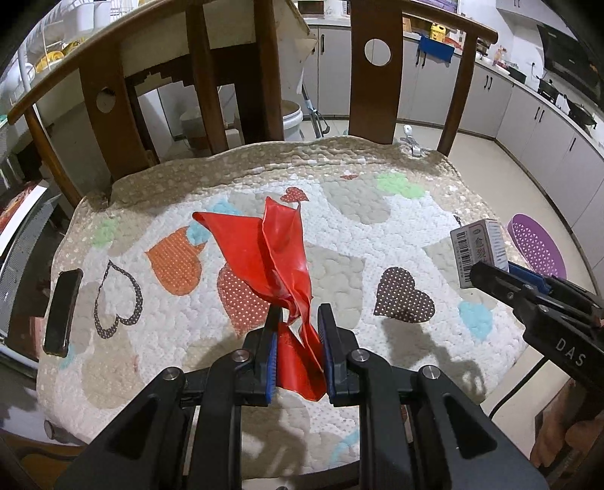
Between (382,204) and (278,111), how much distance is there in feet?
0.73

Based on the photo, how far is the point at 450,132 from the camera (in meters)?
0.36

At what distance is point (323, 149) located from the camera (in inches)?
15.34

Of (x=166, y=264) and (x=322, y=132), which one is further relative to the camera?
(x=322, y=132)

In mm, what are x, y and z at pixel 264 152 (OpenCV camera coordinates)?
(-62, -167, 367)

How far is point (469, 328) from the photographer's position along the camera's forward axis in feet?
0.68

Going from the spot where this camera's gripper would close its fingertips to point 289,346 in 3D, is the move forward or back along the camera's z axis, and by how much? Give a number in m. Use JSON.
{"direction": "back", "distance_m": 0.031}

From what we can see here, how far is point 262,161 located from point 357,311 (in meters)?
0.29

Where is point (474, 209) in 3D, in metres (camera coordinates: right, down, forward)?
(0.316, -0.075, 0.330)

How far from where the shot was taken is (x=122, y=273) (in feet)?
0.90

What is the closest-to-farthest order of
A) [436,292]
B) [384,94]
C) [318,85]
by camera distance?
[436,292] → [384,94] → [318,85]

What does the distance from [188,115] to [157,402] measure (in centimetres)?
146.2

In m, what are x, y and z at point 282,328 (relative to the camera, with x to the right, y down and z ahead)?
(-0.008, 0.035, 0.102)

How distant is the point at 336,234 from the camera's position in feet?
1.00

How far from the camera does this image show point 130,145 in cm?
29.3

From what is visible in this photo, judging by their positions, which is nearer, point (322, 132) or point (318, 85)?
point (322, 132)

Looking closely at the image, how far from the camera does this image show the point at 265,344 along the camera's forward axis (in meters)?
0.09

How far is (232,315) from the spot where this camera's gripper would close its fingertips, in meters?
0.14

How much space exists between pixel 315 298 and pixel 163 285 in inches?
7.70

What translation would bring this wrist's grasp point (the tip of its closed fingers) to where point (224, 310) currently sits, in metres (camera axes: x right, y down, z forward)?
(-0.083, 0.031, 0.110)

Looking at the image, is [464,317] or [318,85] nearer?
[464,317]

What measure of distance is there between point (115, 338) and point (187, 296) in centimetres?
12.7

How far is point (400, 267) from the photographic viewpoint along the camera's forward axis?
270 mm

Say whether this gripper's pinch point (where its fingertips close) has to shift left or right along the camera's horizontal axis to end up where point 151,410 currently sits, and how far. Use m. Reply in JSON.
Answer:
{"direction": "left", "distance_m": 0.046}

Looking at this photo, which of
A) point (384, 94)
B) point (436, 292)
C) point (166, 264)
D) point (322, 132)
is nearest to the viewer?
point (436, 292)

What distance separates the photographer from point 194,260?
0.28m

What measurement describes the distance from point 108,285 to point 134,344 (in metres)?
0.12
